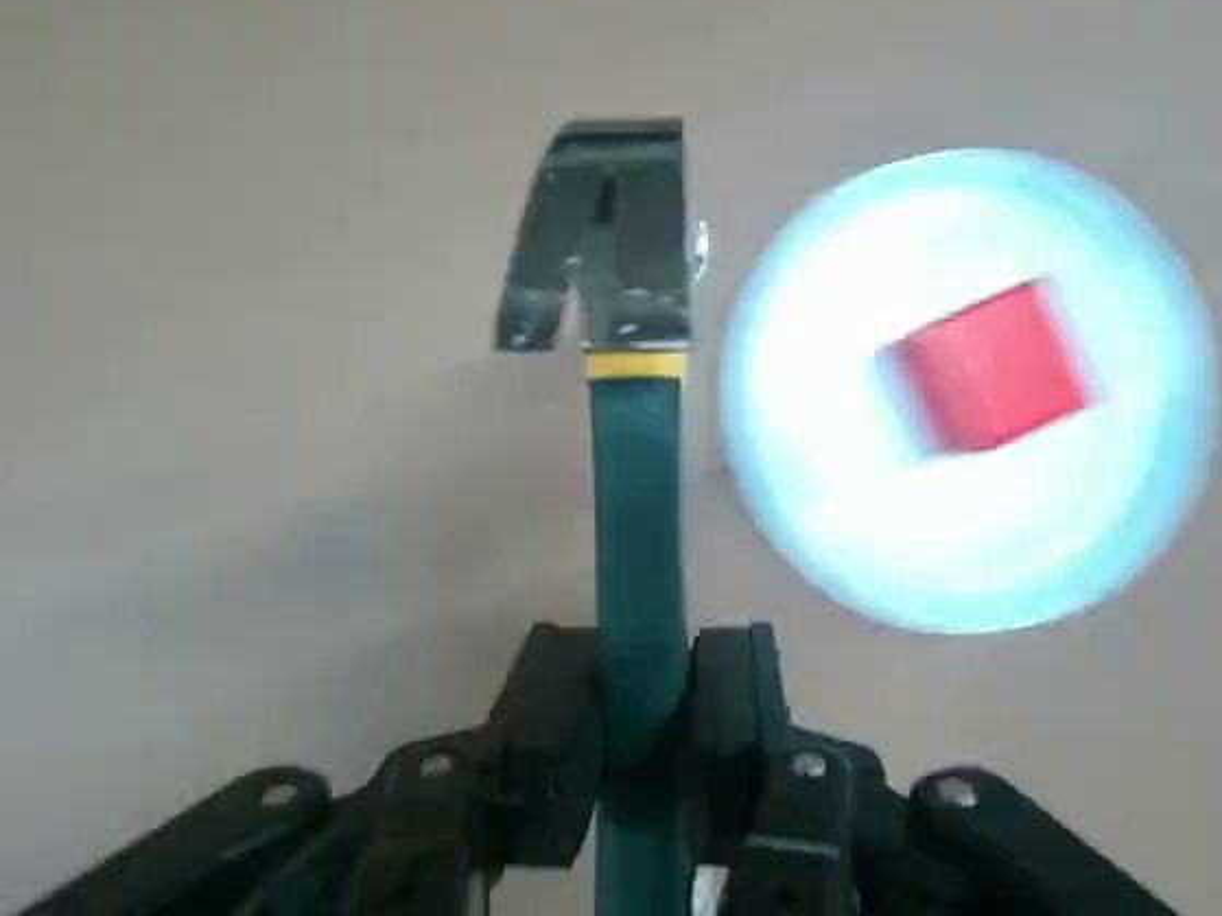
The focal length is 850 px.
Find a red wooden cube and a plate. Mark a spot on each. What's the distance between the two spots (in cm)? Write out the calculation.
Red wooden cube: at (993, 363), depth ≈ 29.4 cm
Plate: at (816, 506), depth ≈ 32.3 cm
Difference in the image plane ≈ 7.8 cm
Depth difference = 32.3 - 29.4 = 2.9 cm
Straight-line distance = sqrt(difference in the image plane^2 + depth difference^2) = sqrt(7.8^2 + 2.9^2) = 8.3 cm
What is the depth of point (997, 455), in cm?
33.7
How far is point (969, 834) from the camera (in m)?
0.091
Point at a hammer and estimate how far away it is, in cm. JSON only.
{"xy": [637, 479], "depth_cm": 11.6}
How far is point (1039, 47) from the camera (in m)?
0.351
